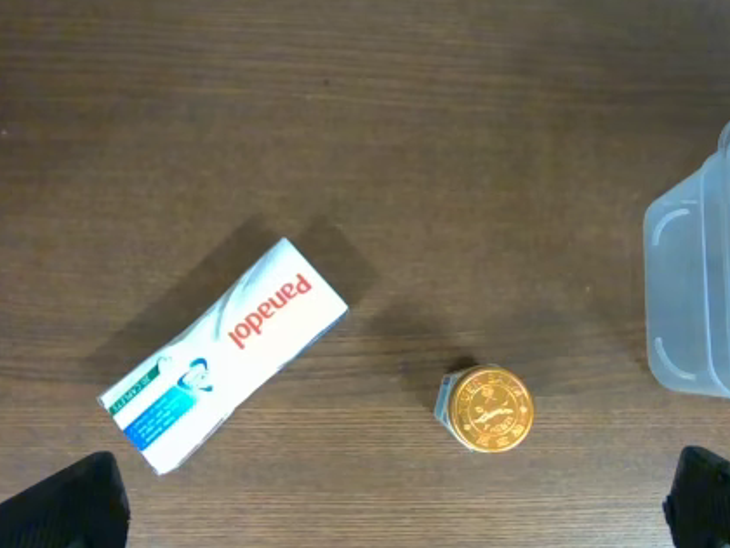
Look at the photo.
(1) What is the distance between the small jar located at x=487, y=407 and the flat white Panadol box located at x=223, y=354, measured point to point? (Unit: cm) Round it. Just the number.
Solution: 13
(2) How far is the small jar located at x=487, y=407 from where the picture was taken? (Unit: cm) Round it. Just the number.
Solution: 26
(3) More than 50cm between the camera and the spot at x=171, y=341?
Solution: No
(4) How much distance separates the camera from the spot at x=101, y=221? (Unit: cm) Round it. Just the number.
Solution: 33
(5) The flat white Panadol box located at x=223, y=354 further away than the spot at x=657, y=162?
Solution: No
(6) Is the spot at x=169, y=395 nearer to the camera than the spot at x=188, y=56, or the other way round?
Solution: spot at x=169, y=395
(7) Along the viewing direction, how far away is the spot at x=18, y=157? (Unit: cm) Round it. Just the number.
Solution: 34
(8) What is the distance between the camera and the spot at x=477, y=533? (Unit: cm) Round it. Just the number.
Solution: 30
